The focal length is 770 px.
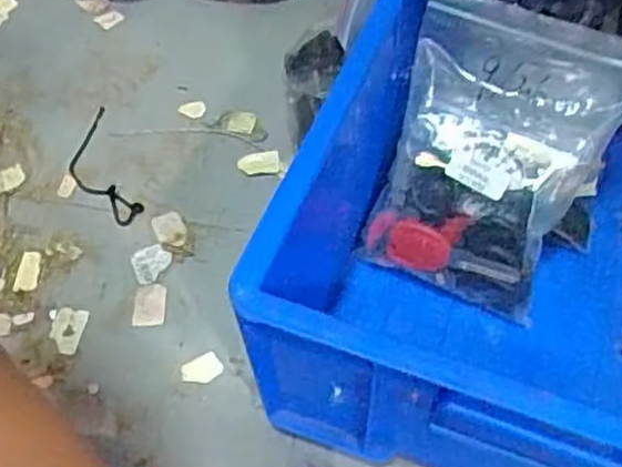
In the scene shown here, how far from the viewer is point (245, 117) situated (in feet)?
1.824

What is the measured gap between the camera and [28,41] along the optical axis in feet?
2.021

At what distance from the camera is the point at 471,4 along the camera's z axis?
0.438 m

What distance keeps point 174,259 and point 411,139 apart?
17.2cm

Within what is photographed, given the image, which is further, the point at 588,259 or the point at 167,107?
the point at 167,107

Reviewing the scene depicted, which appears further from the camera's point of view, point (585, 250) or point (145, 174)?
point (145, 174)

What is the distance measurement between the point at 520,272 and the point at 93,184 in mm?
293

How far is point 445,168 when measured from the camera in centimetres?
44.0

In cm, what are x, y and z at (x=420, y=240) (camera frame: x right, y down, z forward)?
(6.5, 0.4, 45.6)

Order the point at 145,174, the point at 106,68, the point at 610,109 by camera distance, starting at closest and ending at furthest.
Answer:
the point at 610,109 → the point at 145,174 → the point at 106,68

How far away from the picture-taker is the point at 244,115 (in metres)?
0.558

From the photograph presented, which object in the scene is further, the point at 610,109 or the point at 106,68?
the point at 106,68

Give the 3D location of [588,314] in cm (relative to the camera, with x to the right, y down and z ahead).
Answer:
(16.5, 4.8, 45.7)

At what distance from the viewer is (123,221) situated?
20.55 inches

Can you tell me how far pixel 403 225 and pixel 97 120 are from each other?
254mm

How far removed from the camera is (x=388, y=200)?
1.525 feet

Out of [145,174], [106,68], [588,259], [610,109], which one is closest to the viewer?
[610,109]

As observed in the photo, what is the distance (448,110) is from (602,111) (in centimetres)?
8.5

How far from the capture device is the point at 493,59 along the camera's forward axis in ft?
1.456

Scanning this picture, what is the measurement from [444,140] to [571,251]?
11.7cm

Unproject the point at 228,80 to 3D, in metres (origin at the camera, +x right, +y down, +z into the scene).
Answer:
(-0.063, -0.117, 0.582)

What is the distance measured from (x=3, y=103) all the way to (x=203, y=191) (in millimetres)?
177

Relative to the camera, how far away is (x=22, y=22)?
0.636m
